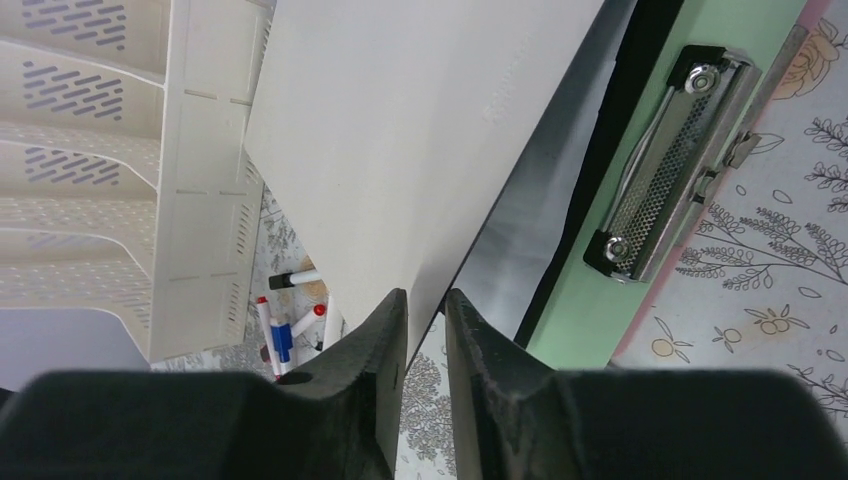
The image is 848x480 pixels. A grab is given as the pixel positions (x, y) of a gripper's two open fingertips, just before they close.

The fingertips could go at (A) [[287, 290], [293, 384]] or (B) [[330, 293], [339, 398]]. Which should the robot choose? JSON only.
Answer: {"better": "A", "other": "misses"}

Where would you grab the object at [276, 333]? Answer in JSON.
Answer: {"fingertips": [[287, 290], [297, 385]]}

